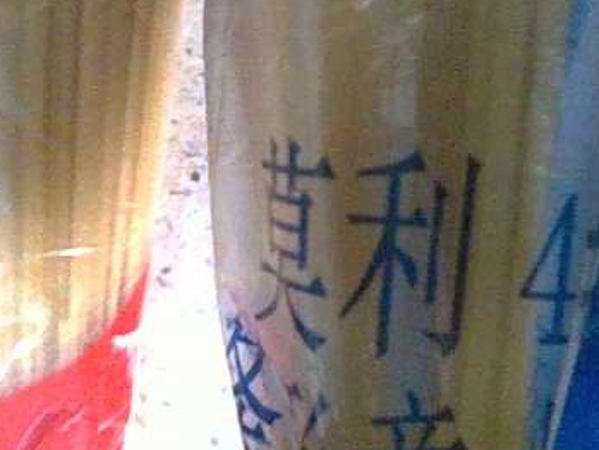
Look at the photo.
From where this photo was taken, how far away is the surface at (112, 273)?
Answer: 135 mm or so.
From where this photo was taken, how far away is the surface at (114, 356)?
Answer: 142 mm or so.
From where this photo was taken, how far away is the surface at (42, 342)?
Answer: 132 mm or so.
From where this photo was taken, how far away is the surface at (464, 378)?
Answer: 57 mm or so.
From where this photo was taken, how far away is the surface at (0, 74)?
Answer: 115 mm or so.
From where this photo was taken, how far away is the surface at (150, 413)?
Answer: 160 mm or so.
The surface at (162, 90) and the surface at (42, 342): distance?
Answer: 53 mm
